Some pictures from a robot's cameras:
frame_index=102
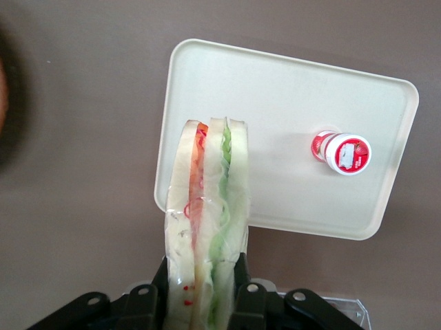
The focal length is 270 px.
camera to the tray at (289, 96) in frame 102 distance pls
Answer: 40.3 centimetres
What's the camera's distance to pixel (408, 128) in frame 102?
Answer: 42.3 centimetres
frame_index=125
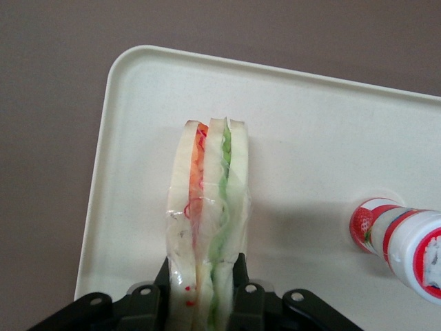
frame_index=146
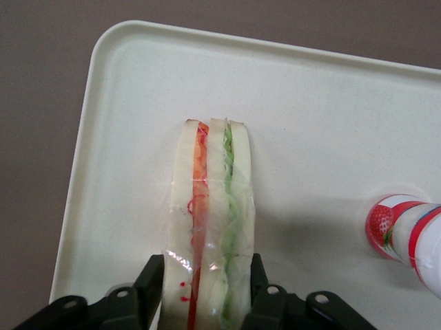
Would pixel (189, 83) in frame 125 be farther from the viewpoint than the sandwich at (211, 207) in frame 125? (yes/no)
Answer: yes
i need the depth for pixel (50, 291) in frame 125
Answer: 25.2 centimetres
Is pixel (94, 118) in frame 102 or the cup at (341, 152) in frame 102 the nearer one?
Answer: the cup at (341, 152) in frame 102
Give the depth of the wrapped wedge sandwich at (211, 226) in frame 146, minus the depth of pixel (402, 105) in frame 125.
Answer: -9.7 centimetres
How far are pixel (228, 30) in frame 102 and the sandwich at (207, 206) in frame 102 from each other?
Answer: 32.2 centimetres
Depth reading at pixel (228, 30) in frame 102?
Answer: 38.0 centimetres
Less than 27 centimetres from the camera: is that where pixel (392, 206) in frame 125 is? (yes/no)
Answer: yes
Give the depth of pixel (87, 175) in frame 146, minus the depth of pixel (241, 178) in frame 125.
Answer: 5.4 centimetres
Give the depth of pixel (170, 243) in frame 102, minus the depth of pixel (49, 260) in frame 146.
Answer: -8.9 centimetres
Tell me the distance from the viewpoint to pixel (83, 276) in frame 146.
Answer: 22.0 centimetres
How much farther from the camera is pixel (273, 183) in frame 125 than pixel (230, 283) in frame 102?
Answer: 11.5 centimetres
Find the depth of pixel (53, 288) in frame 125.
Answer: 25.2 centimetres
